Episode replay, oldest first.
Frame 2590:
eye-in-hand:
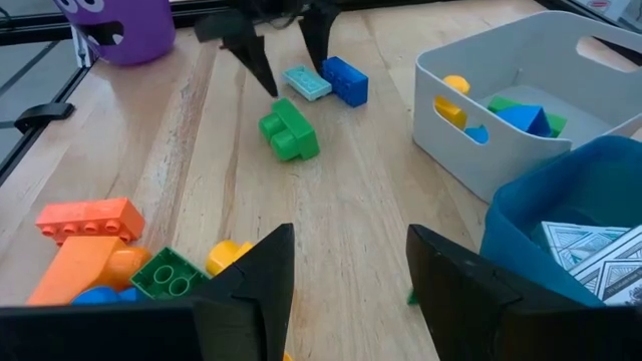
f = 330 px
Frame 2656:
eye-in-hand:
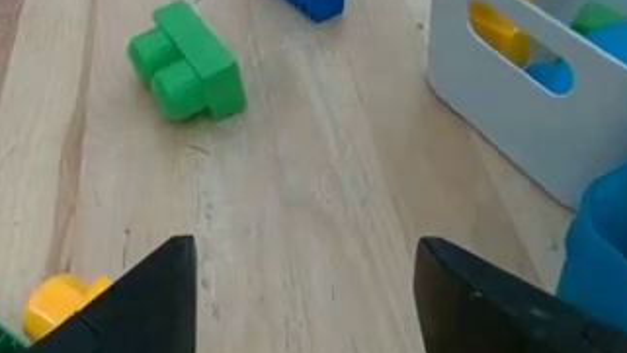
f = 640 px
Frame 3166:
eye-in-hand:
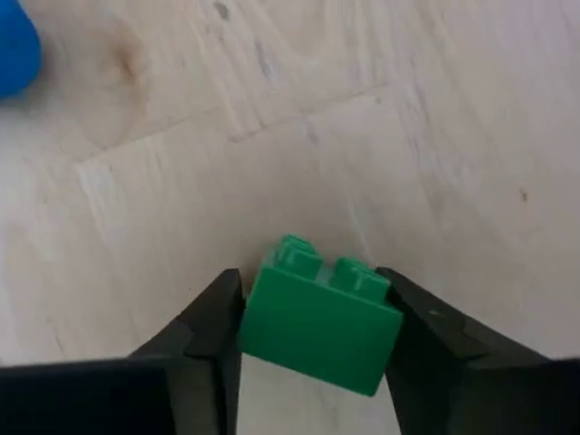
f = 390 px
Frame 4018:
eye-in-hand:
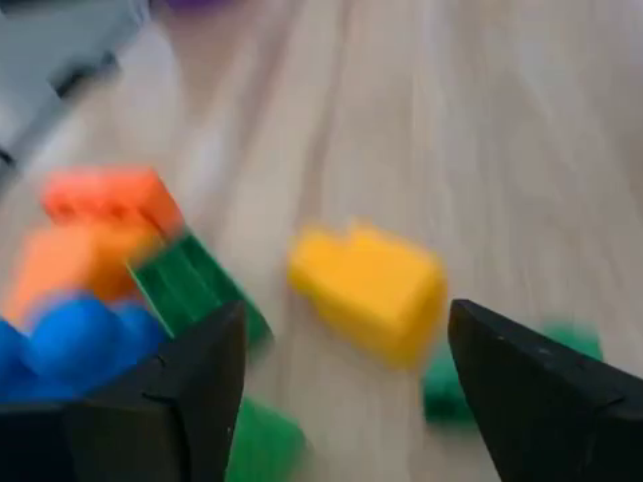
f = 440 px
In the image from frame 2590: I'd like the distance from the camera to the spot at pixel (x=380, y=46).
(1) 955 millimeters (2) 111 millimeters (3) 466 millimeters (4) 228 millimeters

3

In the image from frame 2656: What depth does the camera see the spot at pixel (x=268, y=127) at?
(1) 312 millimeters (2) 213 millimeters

1

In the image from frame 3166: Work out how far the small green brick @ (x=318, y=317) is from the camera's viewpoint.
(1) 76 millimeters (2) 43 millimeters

1

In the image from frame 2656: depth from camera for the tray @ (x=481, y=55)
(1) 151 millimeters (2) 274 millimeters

2

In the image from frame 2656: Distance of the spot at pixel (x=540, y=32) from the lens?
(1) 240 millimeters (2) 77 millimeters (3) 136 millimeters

1

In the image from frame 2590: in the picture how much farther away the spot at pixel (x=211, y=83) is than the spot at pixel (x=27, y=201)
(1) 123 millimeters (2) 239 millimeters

1

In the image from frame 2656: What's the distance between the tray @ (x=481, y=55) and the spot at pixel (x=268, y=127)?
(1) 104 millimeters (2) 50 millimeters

1

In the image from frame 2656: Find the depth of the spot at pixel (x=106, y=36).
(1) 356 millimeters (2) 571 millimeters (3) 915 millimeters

1

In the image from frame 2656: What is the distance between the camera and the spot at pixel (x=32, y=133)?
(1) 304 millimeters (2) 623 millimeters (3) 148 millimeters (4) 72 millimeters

1

